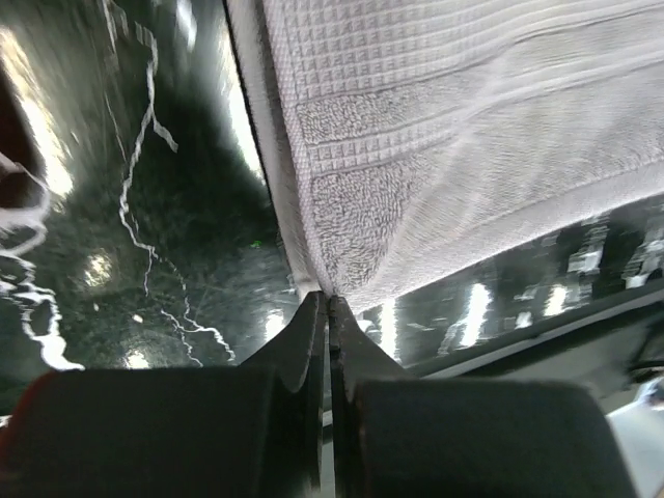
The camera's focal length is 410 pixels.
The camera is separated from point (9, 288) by 0.133 m.
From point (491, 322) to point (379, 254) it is 0.119 m.
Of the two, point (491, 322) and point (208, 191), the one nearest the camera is point (208, 191).
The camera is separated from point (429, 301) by 0.215 m.
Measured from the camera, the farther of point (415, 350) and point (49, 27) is point (415, 350).
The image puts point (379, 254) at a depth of 0.166 m.
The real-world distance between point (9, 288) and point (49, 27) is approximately 0.083 m.
